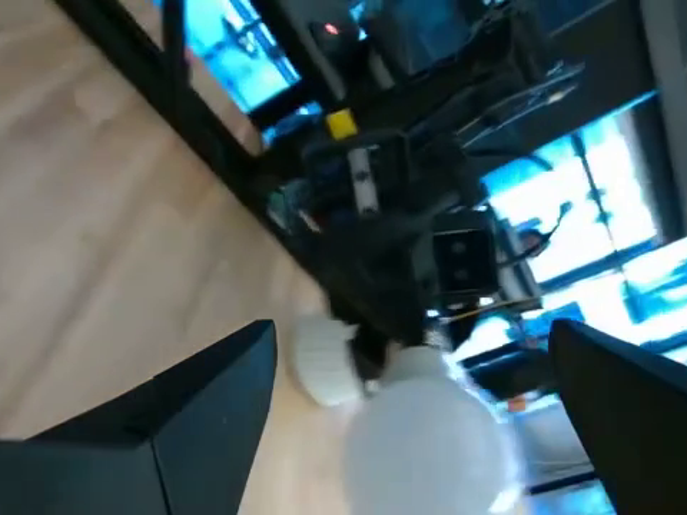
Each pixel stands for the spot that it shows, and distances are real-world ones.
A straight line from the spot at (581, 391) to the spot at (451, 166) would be 0.256 m long.
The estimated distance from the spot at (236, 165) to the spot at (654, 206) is 3.695 m.
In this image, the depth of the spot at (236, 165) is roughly 0.623 m.
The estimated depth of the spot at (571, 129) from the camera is 3.134 m.
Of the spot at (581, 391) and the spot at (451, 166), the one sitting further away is the spot at (451, 166).
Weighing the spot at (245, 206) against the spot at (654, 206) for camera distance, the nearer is the spot at (245, 206).
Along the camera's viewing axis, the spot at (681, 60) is 2.833 m out.
